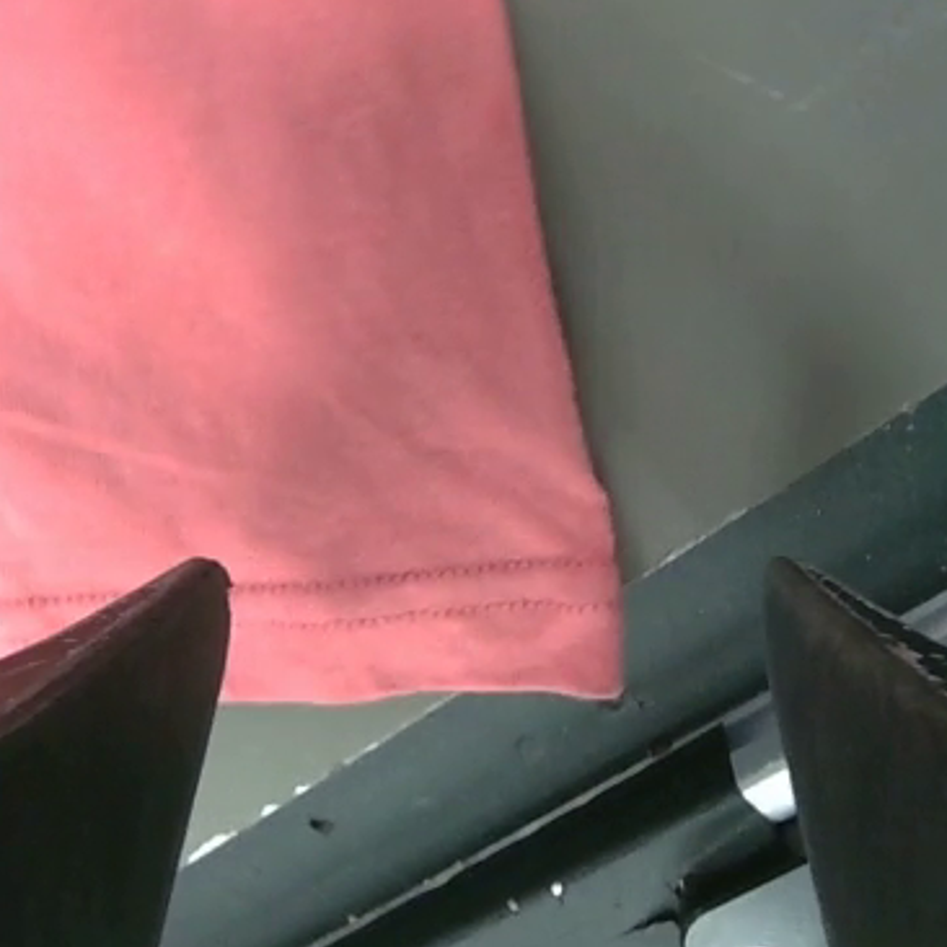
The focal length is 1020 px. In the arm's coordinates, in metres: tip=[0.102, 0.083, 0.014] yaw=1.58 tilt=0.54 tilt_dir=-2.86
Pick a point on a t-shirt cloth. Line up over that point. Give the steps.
T-shirt cloth: pixel (120, 249)
Spot straight below the gripper: (499, 564)
Offset right in the picture ≈ -0.055 m
Offset up in the picture ≈ 0.046 m
Picture right, in the arm's axes = (cos(yaw), sin(yaw)) = (cos(1.58), sin(1.58)) = (-0.009, 1.000)
Picture up, in the arm's axes = (-sin(yaw), cos(yaw)) = (-1.000, -0.009)
Move = offset right × picture right + offset up × picture up = -0.055 × (-0.009, 1.000) + 0.046 × (-1.000, -0.009) = (-0.046, -0.055) m
Goal = tip + move = (0.102, 0.083) + (-0.046, -0.055) = (0.056, 0.028) m
Length of the move = √((-0.046)² + (-0.055)²) = 0.072 m
Lined up already (within 0.02 m)? 0.072 ≥ 0.02, so no
